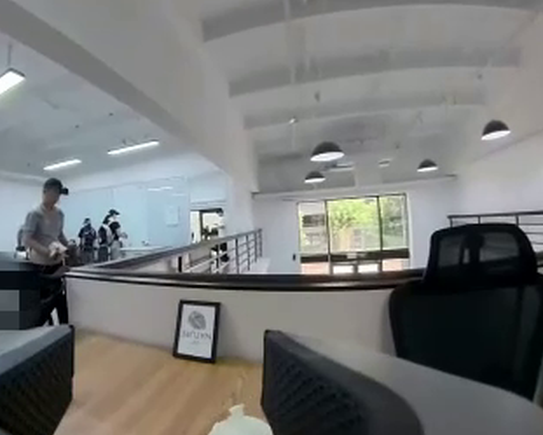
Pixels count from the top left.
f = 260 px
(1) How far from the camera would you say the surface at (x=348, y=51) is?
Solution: ~13.0 ft
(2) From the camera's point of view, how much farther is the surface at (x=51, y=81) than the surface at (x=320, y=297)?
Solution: ~6.1 ft
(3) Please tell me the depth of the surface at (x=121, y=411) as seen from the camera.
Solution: ~1.6 ft
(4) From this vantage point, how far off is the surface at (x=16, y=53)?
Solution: ~6.2 ft
